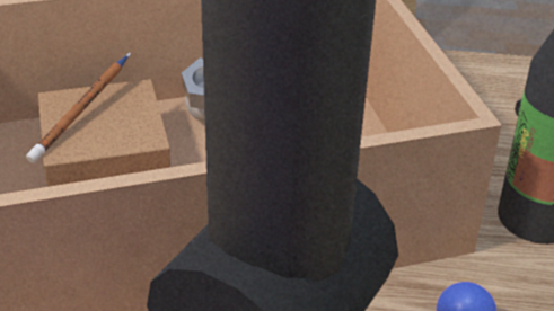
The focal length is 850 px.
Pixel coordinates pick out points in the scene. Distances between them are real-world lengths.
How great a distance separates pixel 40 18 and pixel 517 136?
395 mm

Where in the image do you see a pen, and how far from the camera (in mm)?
[76,110], 669 mm

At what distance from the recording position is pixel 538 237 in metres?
0.648

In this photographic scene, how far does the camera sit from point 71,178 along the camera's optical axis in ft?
2.139

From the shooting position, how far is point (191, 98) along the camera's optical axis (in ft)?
2.325

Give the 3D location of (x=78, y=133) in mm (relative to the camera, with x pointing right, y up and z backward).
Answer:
(-157, 17, -670)

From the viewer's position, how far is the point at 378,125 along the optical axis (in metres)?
0.760

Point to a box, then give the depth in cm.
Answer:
(104, 133), 67.1 cm

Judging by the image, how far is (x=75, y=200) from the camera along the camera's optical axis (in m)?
0.511

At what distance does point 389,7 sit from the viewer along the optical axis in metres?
0.698

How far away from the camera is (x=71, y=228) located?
523 millimetres

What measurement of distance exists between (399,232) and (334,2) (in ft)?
1.136

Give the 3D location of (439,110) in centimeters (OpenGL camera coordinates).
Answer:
(12.1, 3.3, -63.6)

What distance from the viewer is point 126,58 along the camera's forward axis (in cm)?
71.5
